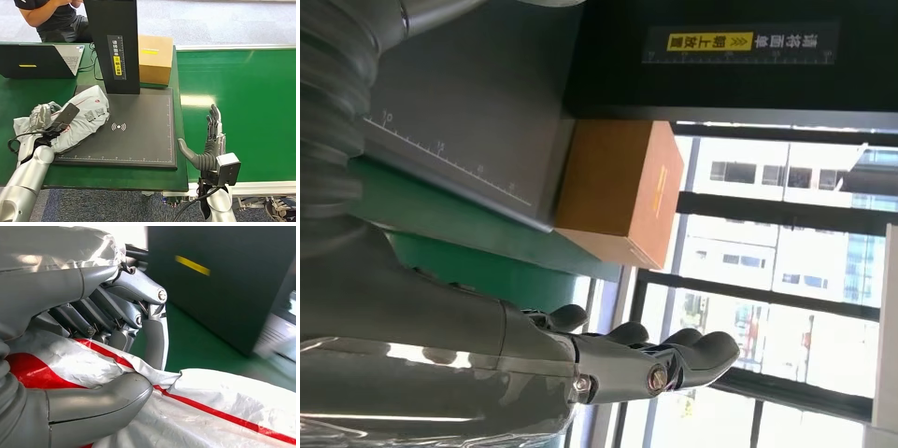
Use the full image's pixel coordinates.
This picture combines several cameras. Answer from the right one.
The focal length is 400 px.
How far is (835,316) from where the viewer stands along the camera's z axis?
6.652 feet

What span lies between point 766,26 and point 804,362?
2.084 metres

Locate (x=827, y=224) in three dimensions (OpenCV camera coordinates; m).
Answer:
(1.280, -0.003, 2.138)

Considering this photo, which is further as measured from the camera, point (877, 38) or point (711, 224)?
point (711, 224)

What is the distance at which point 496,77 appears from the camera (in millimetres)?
383

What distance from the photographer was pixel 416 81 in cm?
30.9

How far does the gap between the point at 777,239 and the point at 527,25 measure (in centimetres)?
213.6

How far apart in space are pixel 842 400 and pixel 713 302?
31.56 inches

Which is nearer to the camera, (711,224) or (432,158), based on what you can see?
(432,158)

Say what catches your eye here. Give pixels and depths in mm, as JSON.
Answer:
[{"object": "cardboard box", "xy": [620, 191], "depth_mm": 507}]

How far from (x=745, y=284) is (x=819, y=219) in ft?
1.798

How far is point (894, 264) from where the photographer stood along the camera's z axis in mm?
1786

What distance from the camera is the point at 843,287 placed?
204.8 centimetres

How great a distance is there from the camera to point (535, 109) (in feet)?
1.454

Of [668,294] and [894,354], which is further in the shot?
[668,294]

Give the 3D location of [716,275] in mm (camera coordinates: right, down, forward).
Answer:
(689, 304, 2304)

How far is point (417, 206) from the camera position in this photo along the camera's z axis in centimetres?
35.7

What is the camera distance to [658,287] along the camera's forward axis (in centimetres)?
242.1
